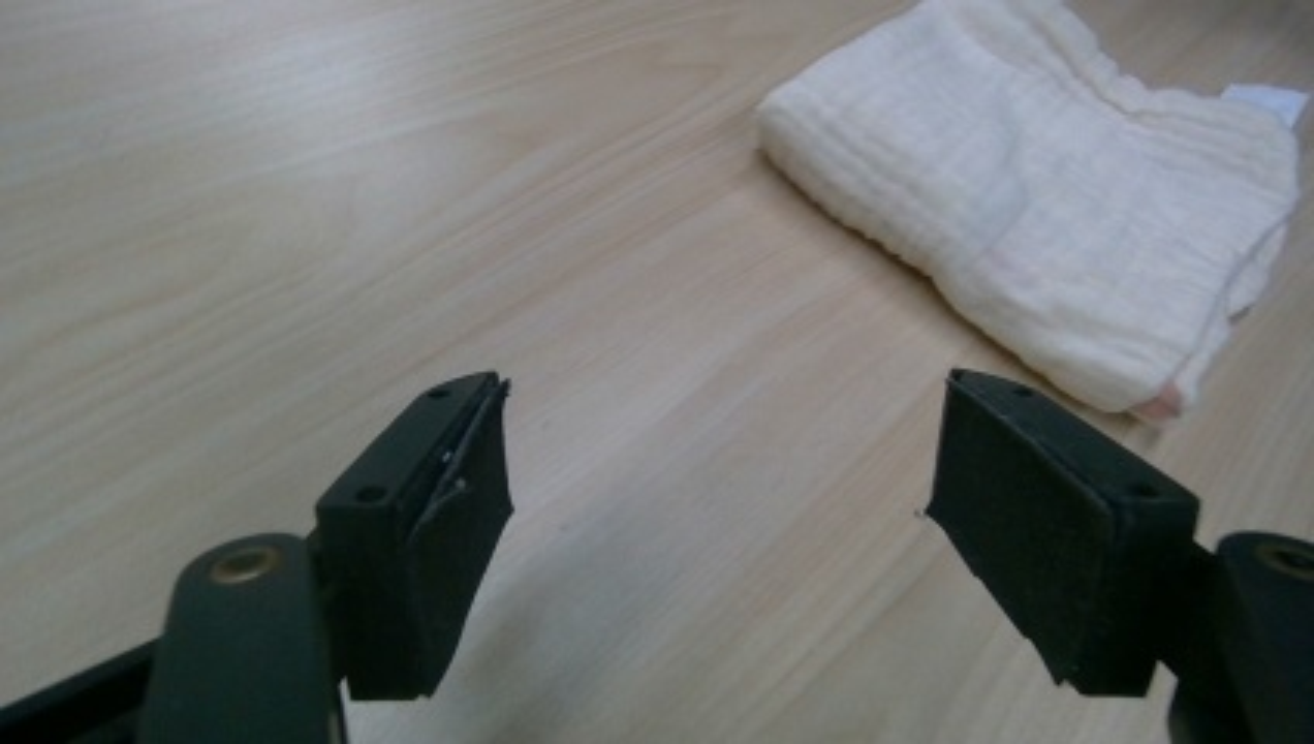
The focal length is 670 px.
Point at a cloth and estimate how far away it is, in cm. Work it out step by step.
Pixel: (1083, 193)
Edge pixels: (841, 50), (1250, 302)
Apparent size = √((1250 - 841)² + (302 - 50)²) = 480 px
True size ≈ 15.3 cm
Distance = focal length · true size / apparent size = 670 · 15.3 / 480 = 21.4 cm
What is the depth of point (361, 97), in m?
0.201
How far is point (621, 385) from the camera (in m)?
0.162
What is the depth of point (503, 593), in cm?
13.2
